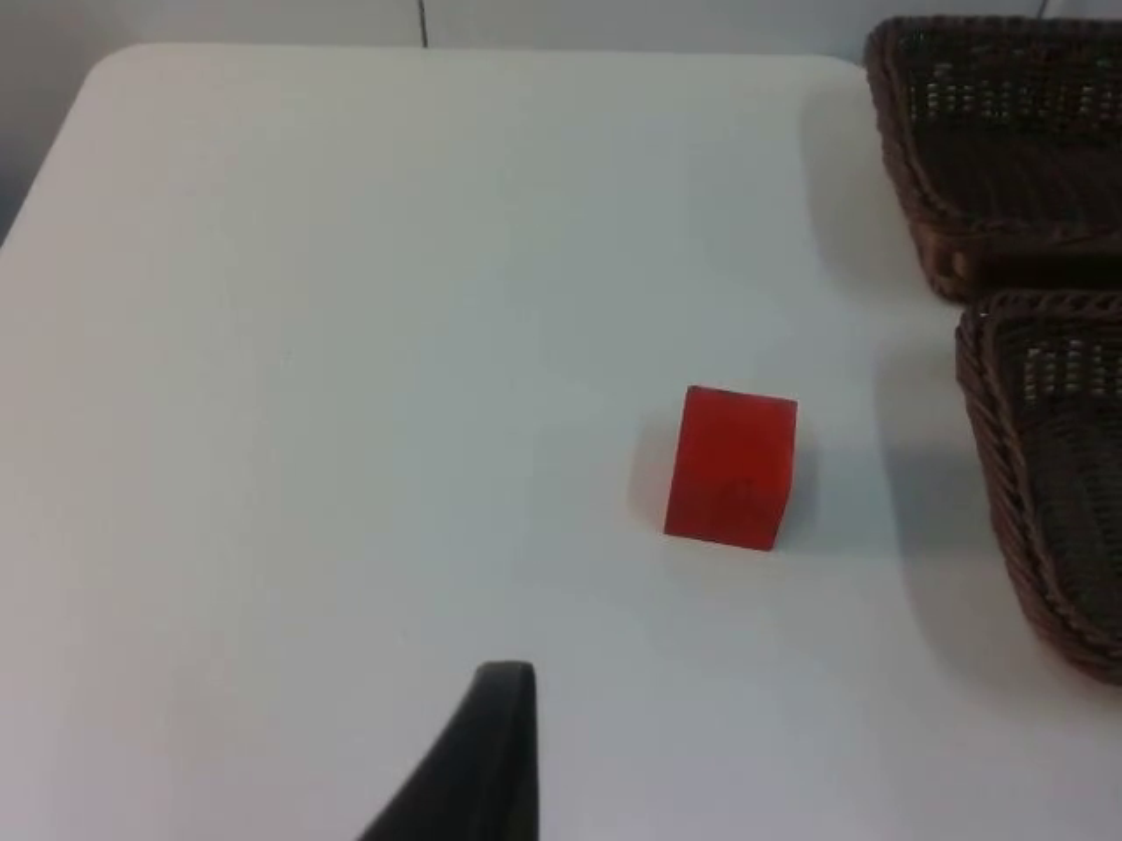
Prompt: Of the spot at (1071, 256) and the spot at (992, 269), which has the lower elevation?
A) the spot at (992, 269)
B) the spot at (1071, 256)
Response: A

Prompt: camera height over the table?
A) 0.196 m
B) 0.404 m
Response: B

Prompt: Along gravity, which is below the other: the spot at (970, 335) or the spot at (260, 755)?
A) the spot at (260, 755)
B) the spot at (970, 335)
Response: A

